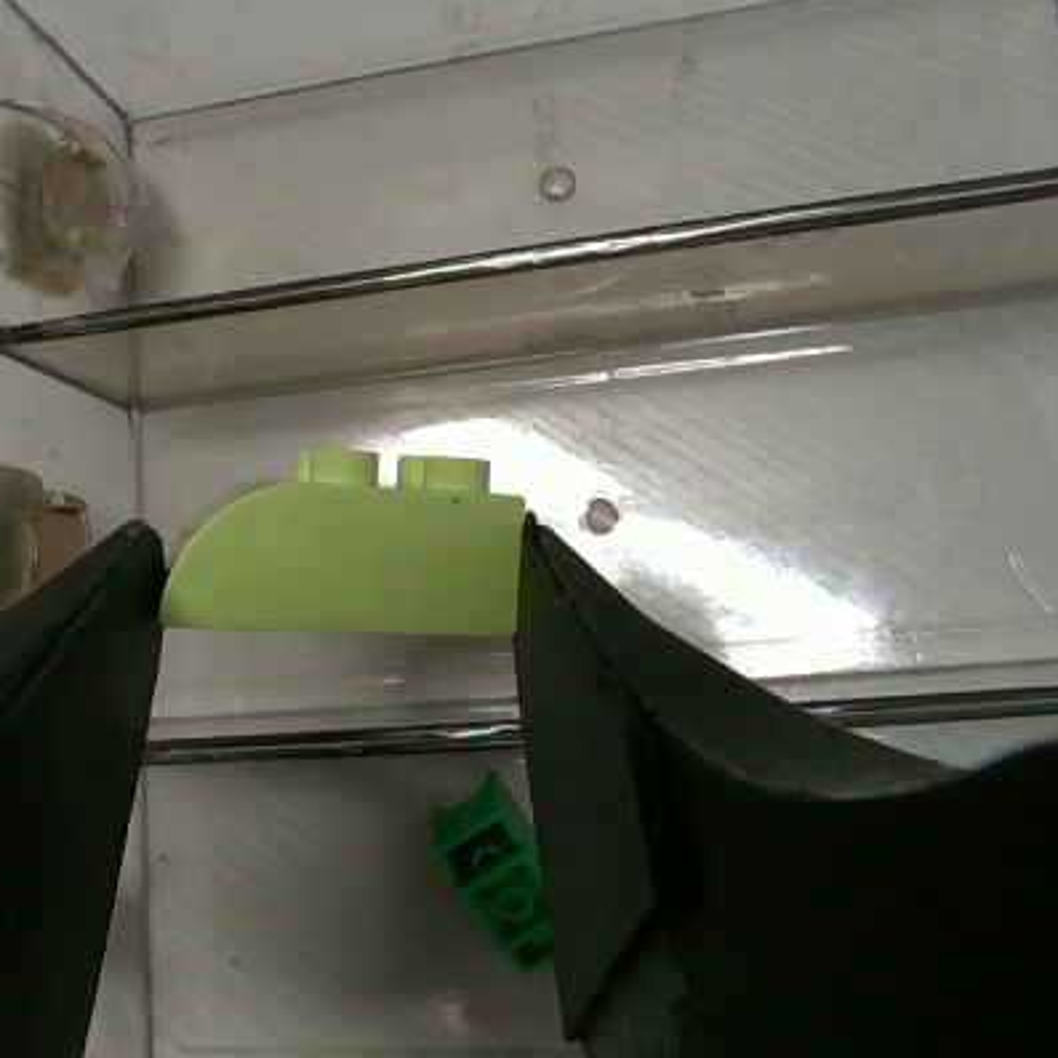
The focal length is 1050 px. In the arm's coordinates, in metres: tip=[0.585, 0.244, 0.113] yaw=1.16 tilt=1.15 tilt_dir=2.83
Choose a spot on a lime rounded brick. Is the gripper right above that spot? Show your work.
Lime rounded brick: at (345, 558)
Where the gripper would land: (340, 550)
Error right in the image ≈ 0.004 m
Error up in the image ≈ -0.002 m
Image right, in the arm's axes = (cos(yaw), sin(yaw)) = (cos(1.16), sin(1.16)) = (0.399, 0.917)
Image up, in the arm's axes = (-sin(yaw), cos(yaw)) = (-0.917, 0.399)
Move = error right · image right + error up · image up = 0.004 · (0.399, 0.917) + (-0.002) · (-0.917, 0.399) = (0.003, 0.003) m
Goal = tip + move = (0.585, 0.244) + (0.003, 0.003) = (0.588, 0.247) m
Length of the move = √(0.003² + 0.003²) = 0.004 m
Lined up (within 0.02 m)? 0.004 < 0.02, so yes
